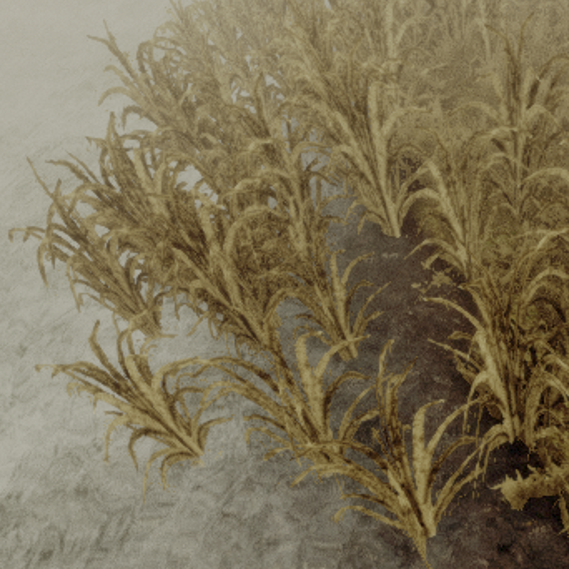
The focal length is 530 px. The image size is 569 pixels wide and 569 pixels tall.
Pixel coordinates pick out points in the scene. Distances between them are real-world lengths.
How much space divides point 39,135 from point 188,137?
4.51 metres

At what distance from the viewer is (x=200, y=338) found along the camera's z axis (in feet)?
16.3

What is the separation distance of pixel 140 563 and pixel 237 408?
3.95ft

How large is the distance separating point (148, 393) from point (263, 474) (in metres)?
1.12

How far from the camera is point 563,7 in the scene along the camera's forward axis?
5.63m

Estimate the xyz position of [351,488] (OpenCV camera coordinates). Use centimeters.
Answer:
(45, 133, 372)

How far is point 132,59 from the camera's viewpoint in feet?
32.3

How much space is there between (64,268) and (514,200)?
493 centimetres

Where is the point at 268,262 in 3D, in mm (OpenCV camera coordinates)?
(-121, -196, 4196)

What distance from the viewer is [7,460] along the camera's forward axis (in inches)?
191

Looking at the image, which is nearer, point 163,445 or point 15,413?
point 163,445

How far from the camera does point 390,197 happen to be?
14.7ft

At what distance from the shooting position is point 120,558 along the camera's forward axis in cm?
398

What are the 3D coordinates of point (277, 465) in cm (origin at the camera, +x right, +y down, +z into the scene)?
(-5, 127, 399)

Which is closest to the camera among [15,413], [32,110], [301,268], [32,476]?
[301,268]

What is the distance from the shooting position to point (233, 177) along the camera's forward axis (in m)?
3.88

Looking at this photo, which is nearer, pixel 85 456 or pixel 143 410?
pixel 143 410

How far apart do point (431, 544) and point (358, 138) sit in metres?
2.80

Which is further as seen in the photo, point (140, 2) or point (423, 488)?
point (140, 2)

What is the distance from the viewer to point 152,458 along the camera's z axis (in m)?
3.62

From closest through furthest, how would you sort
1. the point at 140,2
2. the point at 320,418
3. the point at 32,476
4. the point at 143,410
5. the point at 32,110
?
the point at 320,418, the point at 143,410, the point at 32,476, the point at 32,110, the point at 140,2

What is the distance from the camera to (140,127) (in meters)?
7.98

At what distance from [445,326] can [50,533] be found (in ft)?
11.1
